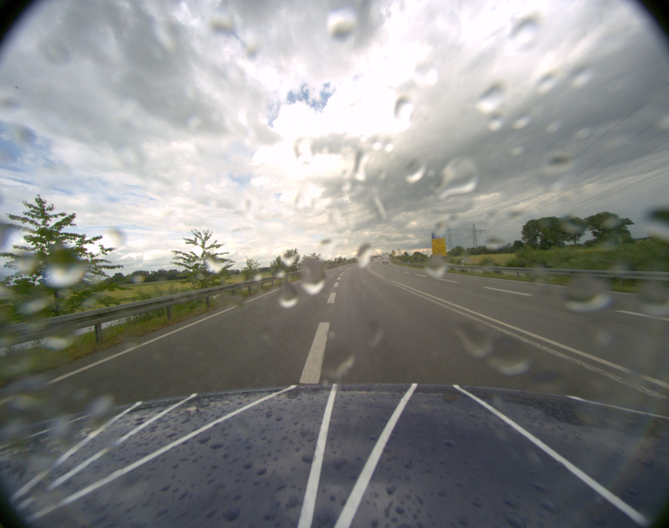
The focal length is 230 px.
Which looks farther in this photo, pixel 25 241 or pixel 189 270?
pixel 189 270

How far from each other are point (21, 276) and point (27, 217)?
2294mm

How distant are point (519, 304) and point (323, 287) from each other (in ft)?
33.7

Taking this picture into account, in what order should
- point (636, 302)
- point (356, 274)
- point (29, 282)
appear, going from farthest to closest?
1. point (356, 274)
2. point (29, 282)
3. point (636, 302)

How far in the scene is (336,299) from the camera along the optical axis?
10.5 m

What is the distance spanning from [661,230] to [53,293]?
2823 cm

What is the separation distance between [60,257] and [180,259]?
8.22 m

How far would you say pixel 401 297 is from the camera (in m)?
10.7

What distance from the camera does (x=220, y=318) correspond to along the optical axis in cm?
759

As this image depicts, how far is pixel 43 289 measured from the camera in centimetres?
873

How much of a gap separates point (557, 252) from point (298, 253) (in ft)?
141

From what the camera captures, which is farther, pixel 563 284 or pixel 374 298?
pixel 563 284

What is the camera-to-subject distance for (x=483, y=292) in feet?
37.0

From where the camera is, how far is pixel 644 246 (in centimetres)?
1269

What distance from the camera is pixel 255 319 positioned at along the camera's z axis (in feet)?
23.5

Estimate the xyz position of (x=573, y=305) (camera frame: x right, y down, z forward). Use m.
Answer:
(7.89, 1.29, 7.79)

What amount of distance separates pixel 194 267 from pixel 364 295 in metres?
15.0

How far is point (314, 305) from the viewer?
9.10 meters

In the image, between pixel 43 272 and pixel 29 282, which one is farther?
pixel 43 272

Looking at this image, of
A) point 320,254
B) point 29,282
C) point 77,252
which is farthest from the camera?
point 320,254

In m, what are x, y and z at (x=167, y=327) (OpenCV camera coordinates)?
(-4.65, 1.67, 6.49)

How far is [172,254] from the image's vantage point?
57.1ft

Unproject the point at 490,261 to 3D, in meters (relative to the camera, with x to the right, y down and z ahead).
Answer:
(35.88, -1.12, 54.49)
